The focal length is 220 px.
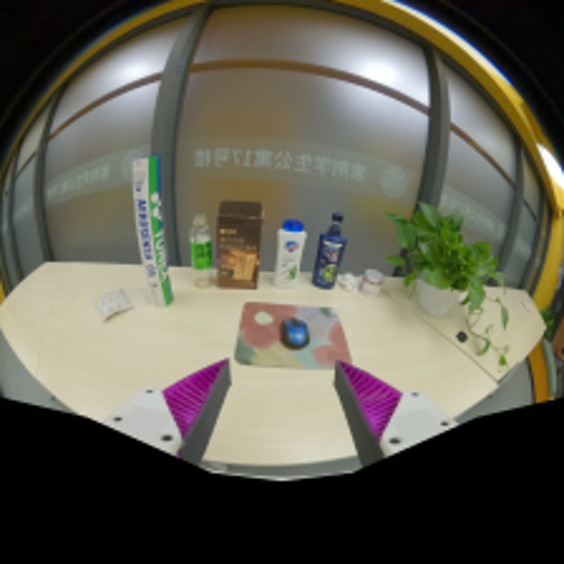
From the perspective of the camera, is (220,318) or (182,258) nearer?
(220,318)

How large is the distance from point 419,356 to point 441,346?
0.396ft

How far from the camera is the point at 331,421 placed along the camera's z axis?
331 millimetres

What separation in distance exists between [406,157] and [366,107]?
9.81 inches

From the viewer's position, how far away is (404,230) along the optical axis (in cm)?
60.4

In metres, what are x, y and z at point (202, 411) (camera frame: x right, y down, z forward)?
(-0.040, 0.066, 0.091)

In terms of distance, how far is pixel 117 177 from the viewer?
1.957ft

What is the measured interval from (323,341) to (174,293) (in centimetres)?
43.9

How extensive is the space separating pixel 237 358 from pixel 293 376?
12.0 centimetres

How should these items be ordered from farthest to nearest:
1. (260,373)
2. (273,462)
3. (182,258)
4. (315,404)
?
(182,258), (260,373), (315,404), (273,462)

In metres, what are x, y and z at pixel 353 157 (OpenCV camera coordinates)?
(0.249, -0.433, 0.653)

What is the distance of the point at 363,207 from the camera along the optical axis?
2.498 ft

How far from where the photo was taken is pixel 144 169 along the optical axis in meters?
0.344

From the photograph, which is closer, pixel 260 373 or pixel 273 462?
pixel 273 462

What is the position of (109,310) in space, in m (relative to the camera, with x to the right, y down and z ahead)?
(-0.470, 0.081, 0.455)

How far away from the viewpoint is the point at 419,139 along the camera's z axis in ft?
1.947

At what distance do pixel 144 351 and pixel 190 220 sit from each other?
1.674 ft

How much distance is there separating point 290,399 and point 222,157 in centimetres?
71.6

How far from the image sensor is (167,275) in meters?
0.518

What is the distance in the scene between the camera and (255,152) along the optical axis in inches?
24.87

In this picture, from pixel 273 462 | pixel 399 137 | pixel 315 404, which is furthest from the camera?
pixel 399 137

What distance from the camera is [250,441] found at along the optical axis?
287mm

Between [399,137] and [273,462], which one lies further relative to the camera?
[399,137]
